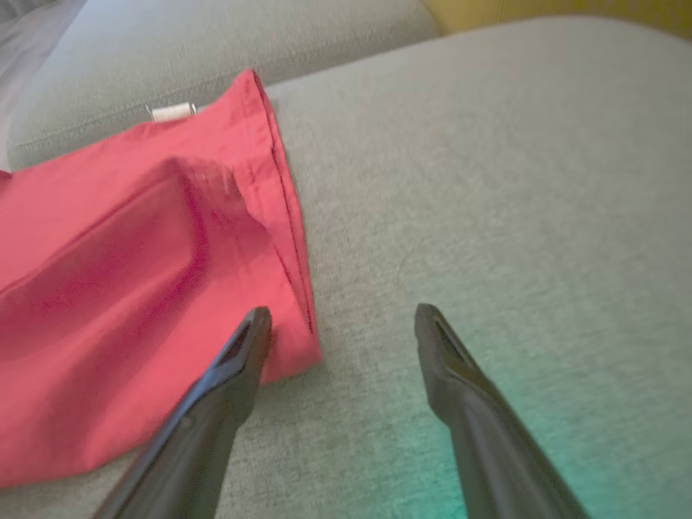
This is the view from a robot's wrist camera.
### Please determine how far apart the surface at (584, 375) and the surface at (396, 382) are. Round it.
0.06 m.

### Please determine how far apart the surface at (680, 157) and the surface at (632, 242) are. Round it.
0.06 m.

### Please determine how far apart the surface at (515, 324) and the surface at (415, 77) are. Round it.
0.19 m.

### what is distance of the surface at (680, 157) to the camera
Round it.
0.16 m.

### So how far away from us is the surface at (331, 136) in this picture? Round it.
0.20 m.

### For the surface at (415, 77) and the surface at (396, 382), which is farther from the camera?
The surface at (415, 77).

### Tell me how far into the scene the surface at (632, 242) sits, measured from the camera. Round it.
0.13 m.

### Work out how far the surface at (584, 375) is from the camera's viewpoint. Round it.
0.11 m.

